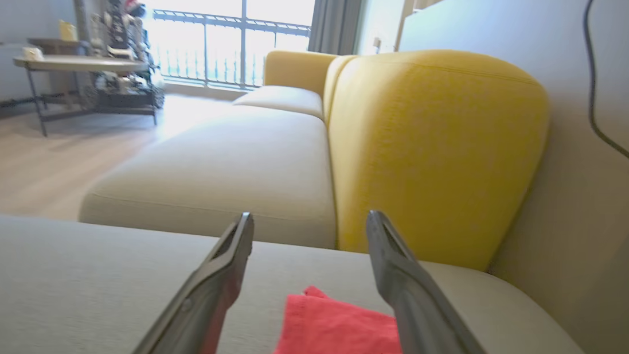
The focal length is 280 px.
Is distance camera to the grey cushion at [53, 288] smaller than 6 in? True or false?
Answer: False.
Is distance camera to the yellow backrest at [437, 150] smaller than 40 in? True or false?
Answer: True.
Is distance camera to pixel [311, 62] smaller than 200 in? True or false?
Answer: True.
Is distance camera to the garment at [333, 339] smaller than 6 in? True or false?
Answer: False.
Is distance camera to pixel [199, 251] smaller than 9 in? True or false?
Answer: False.
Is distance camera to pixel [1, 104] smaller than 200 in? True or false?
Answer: True.
